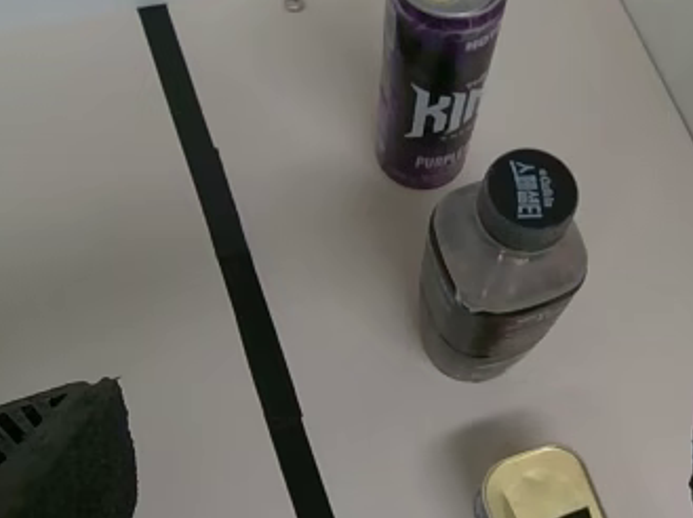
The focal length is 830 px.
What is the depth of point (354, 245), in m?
0.498
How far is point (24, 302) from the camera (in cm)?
45.5
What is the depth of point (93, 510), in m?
0.100
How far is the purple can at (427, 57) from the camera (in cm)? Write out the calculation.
Actual size ≈ 5.3 cm
Endpoints: (383, 55), (488, 62)
Apparent size = sqrt((488 - 383)^2 + (62 - 55)^2) = 105 px
Distance = focal length * actual size / apparent size = 830 * 5.3 / 105 = 41.9 cm
